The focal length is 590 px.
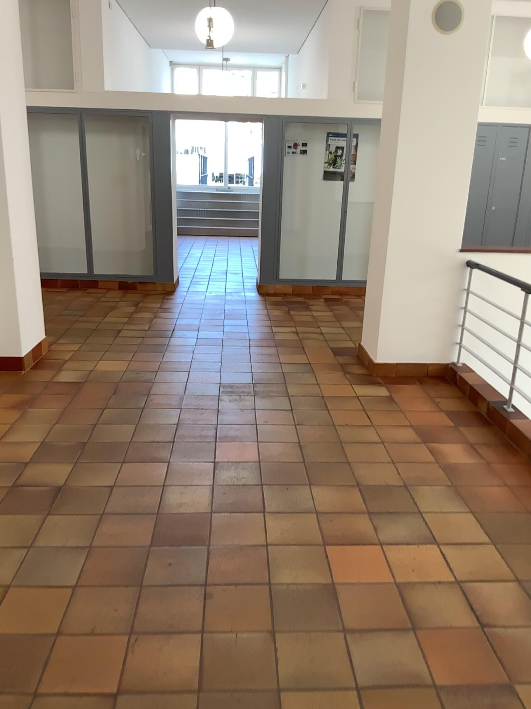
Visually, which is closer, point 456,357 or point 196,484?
point 196,484

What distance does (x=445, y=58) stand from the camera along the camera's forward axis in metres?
4.08

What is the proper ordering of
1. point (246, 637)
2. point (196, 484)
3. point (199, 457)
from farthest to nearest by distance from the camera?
point (199, 457) → point (196, 484) → point (246, 637)

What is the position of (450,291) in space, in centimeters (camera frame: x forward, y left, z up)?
(461, -146, 44)

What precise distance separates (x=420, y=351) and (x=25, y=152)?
3416 millimetres

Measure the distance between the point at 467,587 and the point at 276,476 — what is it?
1138mm

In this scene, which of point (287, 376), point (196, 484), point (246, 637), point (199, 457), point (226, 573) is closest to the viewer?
point (246, 637)

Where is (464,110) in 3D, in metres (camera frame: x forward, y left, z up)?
(4.18, -1.42, 1.67)

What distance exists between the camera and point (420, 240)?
445 centimetres

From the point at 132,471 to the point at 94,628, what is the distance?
1.13m

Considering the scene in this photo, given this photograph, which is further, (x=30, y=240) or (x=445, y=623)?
(x=30, y=240)

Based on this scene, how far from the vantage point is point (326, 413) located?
4.02 m

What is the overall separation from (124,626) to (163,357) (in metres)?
3.01

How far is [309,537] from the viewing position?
8.68 ft

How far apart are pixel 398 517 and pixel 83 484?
1.58 metres

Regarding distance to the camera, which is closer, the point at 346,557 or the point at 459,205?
the point at 346,557

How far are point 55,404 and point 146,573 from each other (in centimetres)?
191

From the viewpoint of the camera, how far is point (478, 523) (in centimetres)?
278

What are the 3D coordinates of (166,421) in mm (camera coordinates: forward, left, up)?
(3787, 634, -477)

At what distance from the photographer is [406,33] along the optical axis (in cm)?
402

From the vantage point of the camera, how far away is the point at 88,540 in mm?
2562

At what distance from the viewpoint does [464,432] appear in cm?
377

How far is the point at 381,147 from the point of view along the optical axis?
169 inches
